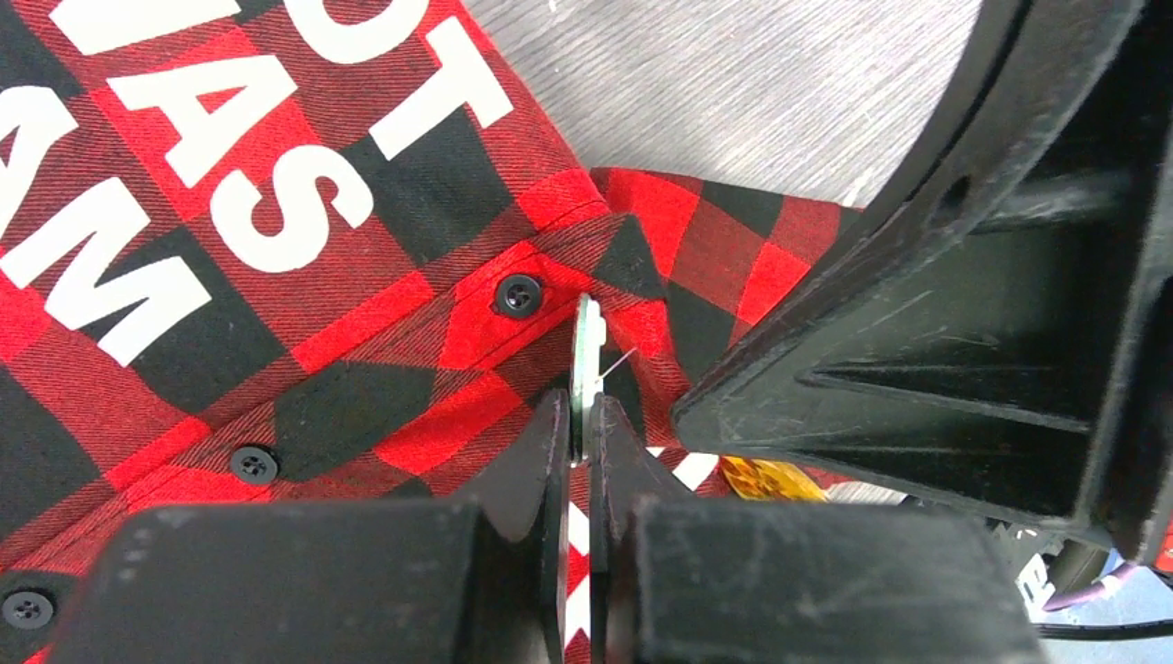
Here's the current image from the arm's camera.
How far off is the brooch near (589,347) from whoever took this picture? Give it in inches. 5.4 inches.
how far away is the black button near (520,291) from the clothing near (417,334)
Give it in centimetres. 2.8 centimetres.
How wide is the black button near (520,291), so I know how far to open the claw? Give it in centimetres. 1.2 centimetres.
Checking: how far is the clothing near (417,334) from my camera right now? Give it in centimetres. 15.2 centimetres.
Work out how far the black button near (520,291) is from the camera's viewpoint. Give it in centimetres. 15.4 centimetres.
